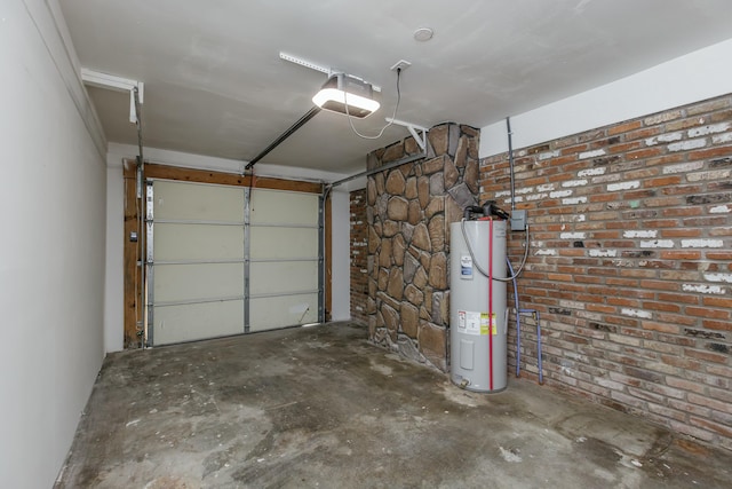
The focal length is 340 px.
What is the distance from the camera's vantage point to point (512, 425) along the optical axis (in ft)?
8.13

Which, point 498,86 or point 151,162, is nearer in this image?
point 498,86

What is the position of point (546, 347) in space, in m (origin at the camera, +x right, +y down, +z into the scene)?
(1.64, 0.94, 3.12)

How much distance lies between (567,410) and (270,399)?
2413 mm

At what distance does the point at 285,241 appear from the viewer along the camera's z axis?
18.3 ft

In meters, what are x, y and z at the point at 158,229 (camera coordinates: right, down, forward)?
(-2.80, -0.20, 4.61)

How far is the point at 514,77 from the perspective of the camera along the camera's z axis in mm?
2635

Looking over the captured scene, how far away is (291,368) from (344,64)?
9.76ft

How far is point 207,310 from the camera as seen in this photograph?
494 cm

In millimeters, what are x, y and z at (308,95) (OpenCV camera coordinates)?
(-494, -1271, 2926)

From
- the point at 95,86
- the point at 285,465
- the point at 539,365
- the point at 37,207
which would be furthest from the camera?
the point at 539,365

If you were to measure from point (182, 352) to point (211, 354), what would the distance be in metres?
0.41

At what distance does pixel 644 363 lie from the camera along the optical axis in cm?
251

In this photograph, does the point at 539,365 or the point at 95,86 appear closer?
the point at 95,86

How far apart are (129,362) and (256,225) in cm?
240

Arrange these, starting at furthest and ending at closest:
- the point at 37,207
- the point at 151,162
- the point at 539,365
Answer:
the point at 151,162 → the point at 539,365 → the point at 37,207

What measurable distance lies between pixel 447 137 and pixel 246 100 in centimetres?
199

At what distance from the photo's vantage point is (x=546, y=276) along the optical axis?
10.3 ft

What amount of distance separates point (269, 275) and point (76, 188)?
3.12 m

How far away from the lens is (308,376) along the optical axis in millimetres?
3467

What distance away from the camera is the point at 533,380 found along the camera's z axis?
3232mm

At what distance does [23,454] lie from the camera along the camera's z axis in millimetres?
1455
